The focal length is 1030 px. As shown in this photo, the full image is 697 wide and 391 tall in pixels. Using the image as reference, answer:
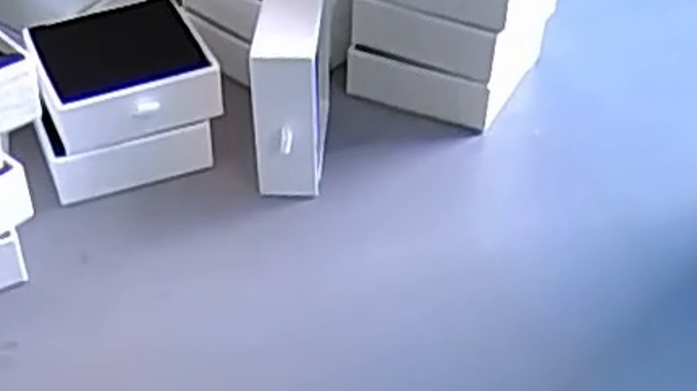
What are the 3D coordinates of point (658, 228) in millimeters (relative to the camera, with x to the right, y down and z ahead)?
(152, 17, 538)

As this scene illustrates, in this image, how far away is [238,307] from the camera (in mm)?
490

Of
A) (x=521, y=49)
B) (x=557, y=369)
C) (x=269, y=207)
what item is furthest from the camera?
(x=521, y=49)

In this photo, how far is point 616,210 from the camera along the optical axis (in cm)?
54.5

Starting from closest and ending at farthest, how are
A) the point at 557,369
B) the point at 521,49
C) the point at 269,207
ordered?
the point at 557,369, the point at 269,207, the point at 521,49

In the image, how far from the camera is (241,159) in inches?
22.93

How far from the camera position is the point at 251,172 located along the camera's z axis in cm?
57.5

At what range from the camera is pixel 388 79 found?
616mm

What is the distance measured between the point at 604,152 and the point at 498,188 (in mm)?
72

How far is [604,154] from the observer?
0.59 m

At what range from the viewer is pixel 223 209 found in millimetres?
557

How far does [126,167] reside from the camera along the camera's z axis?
55.4 cm

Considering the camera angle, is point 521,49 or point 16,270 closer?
point 16,270

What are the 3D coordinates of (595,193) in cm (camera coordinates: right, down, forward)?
(12.6, 0.0, 55.8)

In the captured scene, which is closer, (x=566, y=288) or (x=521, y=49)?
(x=566, y=288)

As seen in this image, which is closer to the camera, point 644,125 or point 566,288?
point 566,288

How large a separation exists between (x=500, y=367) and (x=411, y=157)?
17.2cm

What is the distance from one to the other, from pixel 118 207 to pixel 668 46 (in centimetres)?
36.8

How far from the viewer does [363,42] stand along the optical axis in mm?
613

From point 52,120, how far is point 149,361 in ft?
0.46

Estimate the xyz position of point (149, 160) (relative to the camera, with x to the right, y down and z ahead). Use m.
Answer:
(-0.109, -0.019, 0.556)

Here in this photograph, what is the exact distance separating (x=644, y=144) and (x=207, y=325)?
0.27 meters

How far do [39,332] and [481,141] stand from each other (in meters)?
0.27
